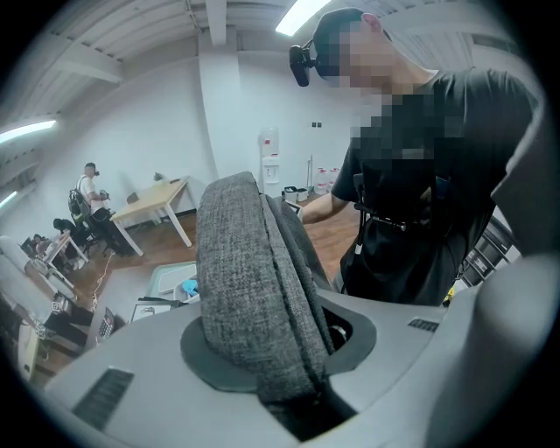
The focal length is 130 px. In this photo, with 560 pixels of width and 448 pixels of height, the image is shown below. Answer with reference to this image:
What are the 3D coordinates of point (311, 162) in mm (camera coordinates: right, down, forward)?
(695, -1172, 2517)

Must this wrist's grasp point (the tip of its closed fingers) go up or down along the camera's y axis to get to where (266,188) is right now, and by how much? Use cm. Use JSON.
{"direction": "up", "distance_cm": 60.3}

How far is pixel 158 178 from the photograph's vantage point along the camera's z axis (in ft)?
5.897

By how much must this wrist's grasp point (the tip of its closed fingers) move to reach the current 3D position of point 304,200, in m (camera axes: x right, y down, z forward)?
(0.562, -0.442, 2.522)

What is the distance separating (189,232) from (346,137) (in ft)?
11.744

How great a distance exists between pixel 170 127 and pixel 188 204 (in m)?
1.404

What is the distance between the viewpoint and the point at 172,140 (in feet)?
5.235

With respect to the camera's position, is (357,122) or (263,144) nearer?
(263,144)

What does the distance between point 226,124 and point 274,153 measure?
86.0 centimetres

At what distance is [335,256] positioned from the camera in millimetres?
1535

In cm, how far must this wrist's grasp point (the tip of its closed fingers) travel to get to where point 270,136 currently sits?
219.8

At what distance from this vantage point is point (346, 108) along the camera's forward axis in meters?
2.050

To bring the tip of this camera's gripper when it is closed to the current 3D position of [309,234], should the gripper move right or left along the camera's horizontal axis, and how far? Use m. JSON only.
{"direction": "right", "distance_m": 0.463}

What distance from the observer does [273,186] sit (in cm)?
226.5

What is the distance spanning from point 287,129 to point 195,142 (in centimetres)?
155.9

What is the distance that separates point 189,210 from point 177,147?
1196 millimetres

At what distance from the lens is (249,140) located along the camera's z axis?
6.409ft

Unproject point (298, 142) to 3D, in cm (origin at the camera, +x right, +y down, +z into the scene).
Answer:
(41.1, -145.2, 224.4)

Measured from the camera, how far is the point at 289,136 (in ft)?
7.027

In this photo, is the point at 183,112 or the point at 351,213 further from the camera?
the point at 351,213

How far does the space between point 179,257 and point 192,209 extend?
1142 mm

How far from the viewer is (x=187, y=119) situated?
1507 mm

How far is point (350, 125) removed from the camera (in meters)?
2.276

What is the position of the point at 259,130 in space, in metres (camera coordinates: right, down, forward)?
(-0.284, -1.464, 1.924)

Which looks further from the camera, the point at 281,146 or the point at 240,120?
the point at 281,146
